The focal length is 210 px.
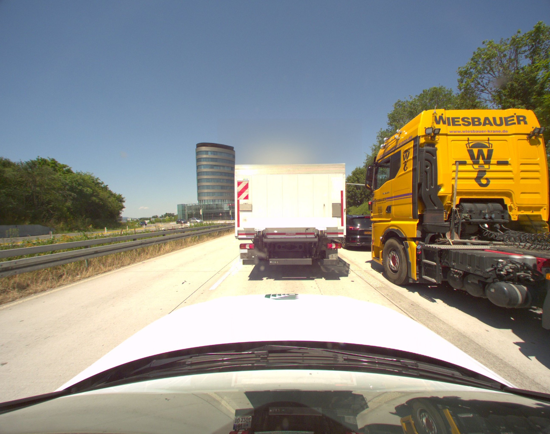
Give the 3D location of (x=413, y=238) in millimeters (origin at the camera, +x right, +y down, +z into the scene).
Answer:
(2759, 455, 4214)

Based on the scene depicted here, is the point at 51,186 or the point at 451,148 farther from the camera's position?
the point at 51,186

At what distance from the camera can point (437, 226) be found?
3913 millimetres

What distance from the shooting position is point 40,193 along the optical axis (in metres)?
24.7

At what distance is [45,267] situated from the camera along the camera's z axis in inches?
194

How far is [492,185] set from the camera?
12.9ft

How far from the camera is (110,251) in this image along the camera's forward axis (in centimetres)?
672

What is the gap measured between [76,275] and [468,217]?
9.36 meters

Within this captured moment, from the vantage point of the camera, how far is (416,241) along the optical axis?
13.0 ft

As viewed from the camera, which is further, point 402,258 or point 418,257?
point 402,258

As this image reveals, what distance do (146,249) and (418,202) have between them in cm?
1003

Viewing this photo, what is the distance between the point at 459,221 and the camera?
3878mm

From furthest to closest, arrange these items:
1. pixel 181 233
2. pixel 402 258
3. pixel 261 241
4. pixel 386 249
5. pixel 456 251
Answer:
pixel 181 233, pixel 261 241, pixel 386 249, pixel 402 258, pixel 456 251

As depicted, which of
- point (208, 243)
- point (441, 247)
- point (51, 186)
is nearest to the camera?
point (441, 247)

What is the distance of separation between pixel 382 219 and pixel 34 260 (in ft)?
27.1

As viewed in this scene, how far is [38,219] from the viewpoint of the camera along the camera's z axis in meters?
23.0

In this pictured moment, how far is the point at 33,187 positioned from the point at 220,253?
29.3 metres

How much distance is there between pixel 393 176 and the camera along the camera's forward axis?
4.68m

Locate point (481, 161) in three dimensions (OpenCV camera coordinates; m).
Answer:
(3.89, -1.03, 3.95)

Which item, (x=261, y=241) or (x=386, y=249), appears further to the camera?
(x=261, y=241)

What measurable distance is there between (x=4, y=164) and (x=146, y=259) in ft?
93.8

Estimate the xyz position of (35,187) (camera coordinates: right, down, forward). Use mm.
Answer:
(-26655, -3089, 22574)

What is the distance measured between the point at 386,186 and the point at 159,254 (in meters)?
8.78
